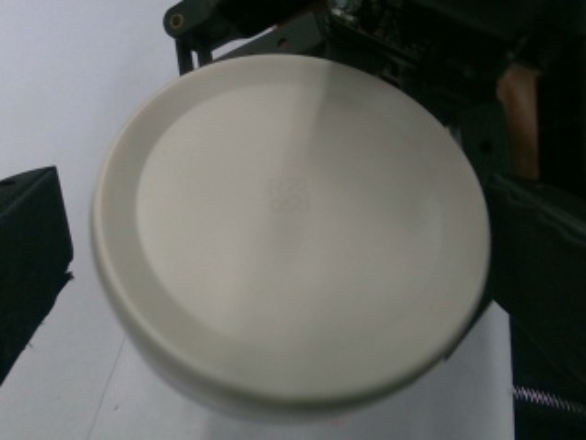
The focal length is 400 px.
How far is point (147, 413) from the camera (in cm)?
19.6
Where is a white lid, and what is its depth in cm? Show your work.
Pixel: (290, 224)
Edge pixels: (94, 231), (488, 231)
Size in pixels = 488 - 94 = 394 px
Real size ≈ 7.7 cm
Depth = focal length × real size / size in pixels = 400 × 7.7 / 394 = 7.8 cm
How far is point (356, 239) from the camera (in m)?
0.078
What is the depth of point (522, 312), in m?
0.077
